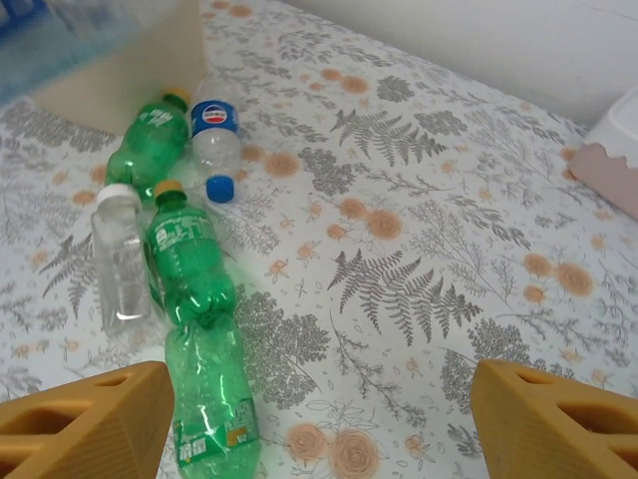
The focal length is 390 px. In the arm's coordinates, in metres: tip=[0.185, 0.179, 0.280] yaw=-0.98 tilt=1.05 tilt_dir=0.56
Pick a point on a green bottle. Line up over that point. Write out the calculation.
Green bottle: pixel (156, 139)
Going straight down, the gripper lands at: (304, 465)
Error right in the picture ≈ -0.170 m
Error up in the picture ≈ 0.304 m
Picture right, in the arm's axes = (cos(yaw), sin(yaw)) = (cos(-0.98), sin(-0.98)) = (0.557, -0.830)
Picture up, in the arm's axes = (-sin(yaw), cos(yaw)) = (0.830, 0.557)
Move = error right · picture right + error up · picture up = -0.170 · (0.557, -0.830) + 0.304 · (0.830, 0.557) = (0.158, 0.310) m
Goal = tip + move = (0.185, 0.179) + (0.158, 0.310) = (0.343, 0.489) m
Length of the move = √(0.158² + 0.310²) = 0.348 m
Lined up already (within 0.02 m)? 0.348 ≥ 0.02, so no
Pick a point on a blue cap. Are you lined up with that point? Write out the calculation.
Blue cap: pixel (220, 185)
Going straight down, the gripper lands at: (304, 465)
Error right in the picture ≈ -0.098 m
Error up in the picture ≈ 0.262 m
Picture right, in the arm's axes = (cos(yaw), sin(yaw)) = (cos(-0.98), sin(-0.98)) = (0.557, -0.830)
Picture up, in the arm's axes = (-sin(yaw), cos(yaw)) = (0.830, 0.557)
Move = error right · picture right + error up · picture up = -0.098 · (0.557, -0.830) + 0.262 · (0.830, 0.557) = (0.163, 0.227) m
Goal = tip + move = (0.185, 0.179) + (0.163, 0.227) = (0.348, 0.406) m
Length of the move = √(0.163² + 0.227²) = 0.279 m
Lined up (within 0.02 m)? 0.279 ≥ 0.02, so no
